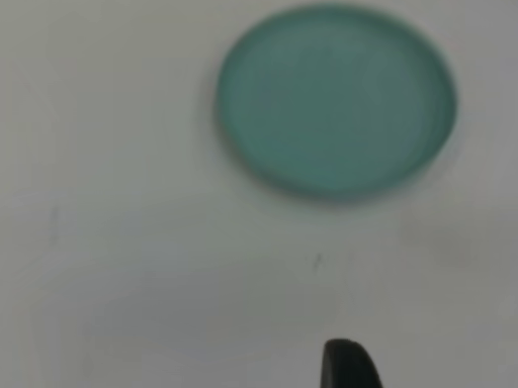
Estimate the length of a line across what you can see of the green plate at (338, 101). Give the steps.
Actual size ≈ 20.0 cm
Edges: (220, 79), (453, 122)
Apparent size = sqrt((453 - 220)^2 + (122 - 79)^2) = 237 px
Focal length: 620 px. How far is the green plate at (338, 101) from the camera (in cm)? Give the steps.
Distance = focal length * actual size / apparent size = 620 * 20.0 / 237 = 52.3 cm
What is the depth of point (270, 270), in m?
0.472
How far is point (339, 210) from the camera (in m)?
0.494
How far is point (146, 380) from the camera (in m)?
0.436
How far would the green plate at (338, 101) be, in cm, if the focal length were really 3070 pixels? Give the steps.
Distance = focal length * actual size / apparent size = 3070 * 20.0 / 237 = 259.1 cm
